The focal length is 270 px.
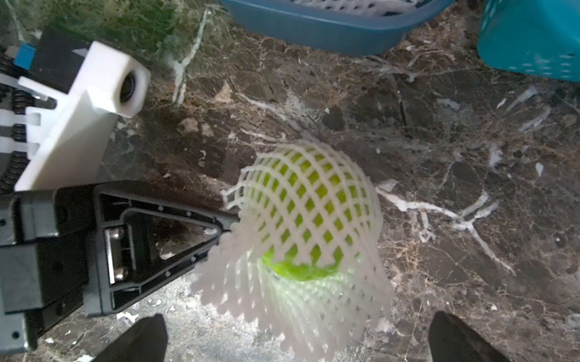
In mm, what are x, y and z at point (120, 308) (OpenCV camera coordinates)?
(-91, 64, 148)

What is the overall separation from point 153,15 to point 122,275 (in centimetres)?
17.9

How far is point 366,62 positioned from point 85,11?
0.731ft

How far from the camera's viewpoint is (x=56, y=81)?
5.62 inches

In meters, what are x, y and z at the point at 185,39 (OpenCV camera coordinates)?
(-0.080, -0.102, 0.209)

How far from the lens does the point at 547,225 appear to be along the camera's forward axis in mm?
188

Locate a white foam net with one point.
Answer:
(308, 204)

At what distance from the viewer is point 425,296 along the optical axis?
0.198m

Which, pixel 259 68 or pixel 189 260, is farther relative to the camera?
pixel 259 68

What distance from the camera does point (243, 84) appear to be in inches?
8.09

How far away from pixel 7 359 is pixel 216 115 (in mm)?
262

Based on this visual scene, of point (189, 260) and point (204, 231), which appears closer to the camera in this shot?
point (189, 260)

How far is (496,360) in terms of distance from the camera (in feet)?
0.230

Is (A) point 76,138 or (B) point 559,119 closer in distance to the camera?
(A) point 76,138

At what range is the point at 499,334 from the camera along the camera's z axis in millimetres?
194

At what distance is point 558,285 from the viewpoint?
0.618 ft

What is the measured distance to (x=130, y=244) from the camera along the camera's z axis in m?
0.156

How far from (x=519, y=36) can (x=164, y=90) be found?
22.5cm
